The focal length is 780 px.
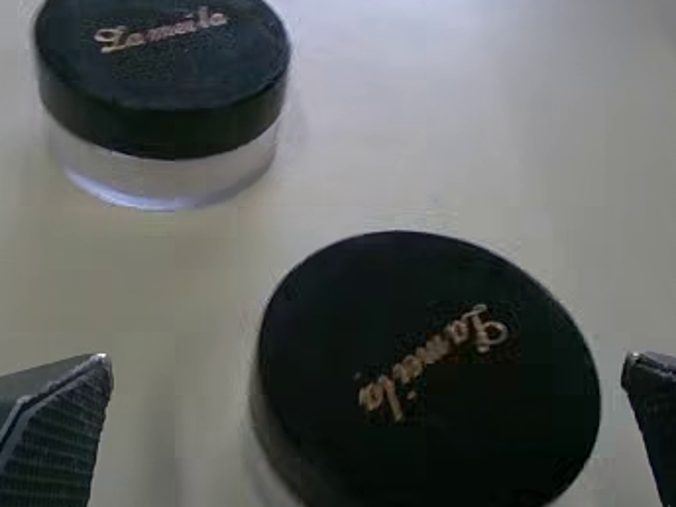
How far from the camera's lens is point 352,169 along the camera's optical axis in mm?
178

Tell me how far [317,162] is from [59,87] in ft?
0.19

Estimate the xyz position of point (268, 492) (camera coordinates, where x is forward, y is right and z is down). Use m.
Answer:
(0.119, -0.011, 0.037)

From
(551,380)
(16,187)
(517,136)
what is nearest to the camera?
(551,380)

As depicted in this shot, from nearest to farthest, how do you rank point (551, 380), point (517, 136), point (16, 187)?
point (551, 380) → point (16, 187) → point (517, 136)

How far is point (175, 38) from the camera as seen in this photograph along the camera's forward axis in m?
0.16

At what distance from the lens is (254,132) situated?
159mm

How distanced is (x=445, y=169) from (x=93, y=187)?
0.08 meters

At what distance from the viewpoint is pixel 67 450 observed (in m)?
0.08

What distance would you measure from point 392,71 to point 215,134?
0.228 ft

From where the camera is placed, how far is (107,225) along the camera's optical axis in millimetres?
156

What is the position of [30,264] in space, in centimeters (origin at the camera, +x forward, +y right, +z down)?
(14.5, -5.9, 0.2)

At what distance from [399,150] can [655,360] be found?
10.0cm

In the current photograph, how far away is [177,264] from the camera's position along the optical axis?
15.2cm

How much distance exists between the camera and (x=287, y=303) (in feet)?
0.38

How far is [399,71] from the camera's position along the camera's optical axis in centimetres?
20.6

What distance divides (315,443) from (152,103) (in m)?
0.07

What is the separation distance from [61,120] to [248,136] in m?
0.04

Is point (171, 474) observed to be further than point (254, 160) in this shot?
No

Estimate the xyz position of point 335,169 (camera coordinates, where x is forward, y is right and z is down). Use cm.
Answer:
(17.8, -0.1, -1.9)

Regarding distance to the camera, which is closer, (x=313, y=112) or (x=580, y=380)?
(x=580, y=380)

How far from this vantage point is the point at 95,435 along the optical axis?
0.09 meters

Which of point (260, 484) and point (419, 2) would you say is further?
point (419, 2)
